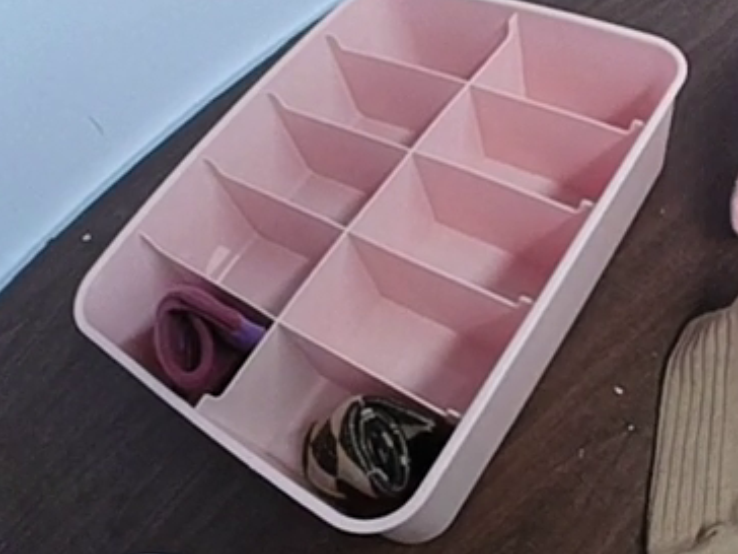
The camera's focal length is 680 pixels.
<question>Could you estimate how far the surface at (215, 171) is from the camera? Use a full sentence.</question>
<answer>From the lens, the surface at (215, 171) is about 41.0 cm away.</answer>
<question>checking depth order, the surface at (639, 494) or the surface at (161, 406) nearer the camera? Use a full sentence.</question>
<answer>Between the surface at (161, 406) and the surface at (639, 494), the nearer to the camera turns out to be the surface at (639, 494).</answer>
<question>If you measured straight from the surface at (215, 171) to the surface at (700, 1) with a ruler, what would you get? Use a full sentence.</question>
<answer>The segment joining the surface at (215, 171) and the surface at (700, 1) has a length of 39.8 cm.</answer>
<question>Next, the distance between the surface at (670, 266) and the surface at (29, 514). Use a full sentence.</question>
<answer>Between the surface at (670, 266) and the surface at (29, 514), the distance is 43.5 cm.</answer>
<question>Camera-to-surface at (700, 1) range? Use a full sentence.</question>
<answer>From the lens, the surface at (700, 1) is about 47.8 cm away.</answer>
